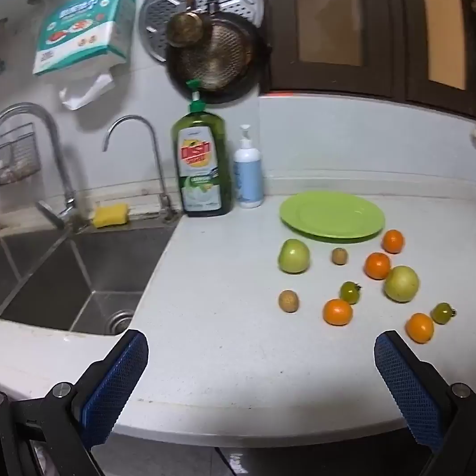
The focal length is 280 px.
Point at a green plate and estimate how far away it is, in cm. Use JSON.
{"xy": [322, 214], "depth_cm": 57.0}
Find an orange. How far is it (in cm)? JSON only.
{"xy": [419, 326], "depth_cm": 27.5}
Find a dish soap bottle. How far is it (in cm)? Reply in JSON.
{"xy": [198, 133], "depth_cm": 48.8}
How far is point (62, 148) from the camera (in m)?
0.592
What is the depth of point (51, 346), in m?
0.282
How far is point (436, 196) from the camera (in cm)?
67.6
